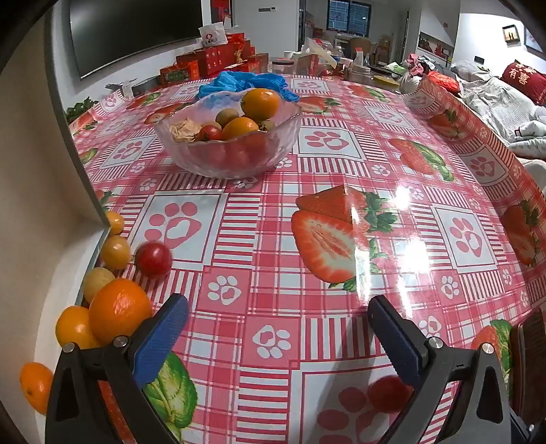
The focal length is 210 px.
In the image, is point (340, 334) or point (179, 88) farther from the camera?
point (179, 88)

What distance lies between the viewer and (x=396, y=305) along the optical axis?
108 mm

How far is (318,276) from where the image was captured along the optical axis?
12.3 centimetres

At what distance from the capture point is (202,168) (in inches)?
5.85

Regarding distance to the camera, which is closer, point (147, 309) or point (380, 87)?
point (147, 309)

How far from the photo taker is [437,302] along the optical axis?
0.105 metres

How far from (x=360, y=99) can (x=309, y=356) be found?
0.415 m

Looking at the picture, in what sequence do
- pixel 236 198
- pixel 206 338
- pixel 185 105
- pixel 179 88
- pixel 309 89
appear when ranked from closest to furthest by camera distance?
pixel 206 338 < pixel 236 198 < pixel 185 105 < pixel 309 89 < pixel 179 88

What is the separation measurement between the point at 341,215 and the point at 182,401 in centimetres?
15.8

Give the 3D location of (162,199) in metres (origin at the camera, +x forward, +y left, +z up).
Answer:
(0.168, 0.096, 0.021)

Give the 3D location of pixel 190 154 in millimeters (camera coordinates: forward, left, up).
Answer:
(137, 57, 47)

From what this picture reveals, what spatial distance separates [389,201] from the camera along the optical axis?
0.163m

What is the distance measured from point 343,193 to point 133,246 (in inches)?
6.70

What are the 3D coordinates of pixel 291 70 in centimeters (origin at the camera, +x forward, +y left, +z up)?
(79.8, -8.0, 68.7)

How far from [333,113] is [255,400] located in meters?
0.328

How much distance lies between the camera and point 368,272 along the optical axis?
0.404ft

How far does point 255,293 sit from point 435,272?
0.421ft

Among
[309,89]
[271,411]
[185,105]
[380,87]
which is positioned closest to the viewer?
[271,411]

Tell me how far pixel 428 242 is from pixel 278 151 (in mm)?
139

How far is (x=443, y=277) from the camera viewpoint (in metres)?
0.116

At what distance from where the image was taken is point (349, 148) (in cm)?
21.2

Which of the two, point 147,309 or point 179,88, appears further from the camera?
point 179,88

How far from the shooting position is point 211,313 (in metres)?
0.109
